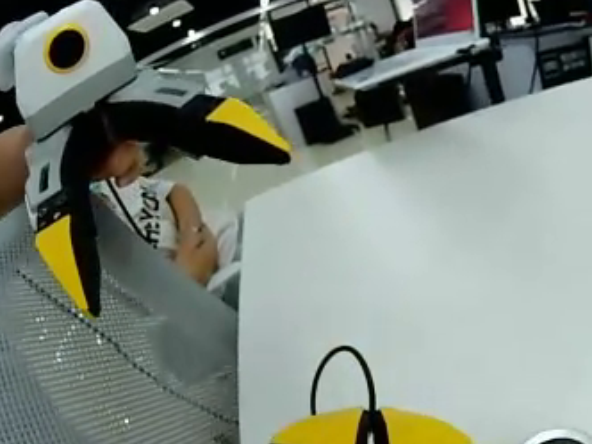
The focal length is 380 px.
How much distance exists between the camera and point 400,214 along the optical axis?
35.8cm

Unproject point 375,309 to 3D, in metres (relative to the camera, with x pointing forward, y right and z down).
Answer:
(0.253, 0.054, 0.061)

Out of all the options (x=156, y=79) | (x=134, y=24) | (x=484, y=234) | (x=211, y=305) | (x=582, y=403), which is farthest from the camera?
(x=134, y=24)

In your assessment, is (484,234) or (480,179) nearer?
(484,234)

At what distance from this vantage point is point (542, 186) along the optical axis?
0.970ft

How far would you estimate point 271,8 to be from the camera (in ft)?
14.26

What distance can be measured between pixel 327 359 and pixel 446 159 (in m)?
0.32

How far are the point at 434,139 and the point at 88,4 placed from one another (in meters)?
0.48

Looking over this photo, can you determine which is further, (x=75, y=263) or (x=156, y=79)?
(x=156, y=79)

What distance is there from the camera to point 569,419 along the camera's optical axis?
120 millimetres

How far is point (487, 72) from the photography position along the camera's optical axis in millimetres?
673

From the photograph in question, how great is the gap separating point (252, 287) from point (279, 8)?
192.16 inches

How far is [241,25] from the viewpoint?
4457mm

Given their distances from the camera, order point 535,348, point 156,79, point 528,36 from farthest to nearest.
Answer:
point 528,36, point 156,79, point 535,348

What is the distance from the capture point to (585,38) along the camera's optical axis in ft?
4.60

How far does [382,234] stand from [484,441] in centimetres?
22.1

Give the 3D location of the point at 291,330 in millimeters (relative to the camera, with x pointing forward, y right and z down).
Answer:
(268, -5, 79)

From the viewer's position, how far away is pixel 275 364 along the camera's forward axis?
24.3 cm

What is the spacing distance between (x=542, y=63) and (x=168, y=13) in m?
3.95

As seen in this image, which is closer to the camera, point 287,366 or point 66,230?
point 66,230

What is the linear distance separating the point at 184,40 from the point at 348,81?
4.73 metres

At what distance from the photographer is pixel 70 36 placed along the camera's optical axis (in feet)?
0.55

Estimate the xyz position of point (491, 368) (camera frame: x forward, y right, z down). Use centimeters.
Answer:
(16.9, 10.0, 7.9)
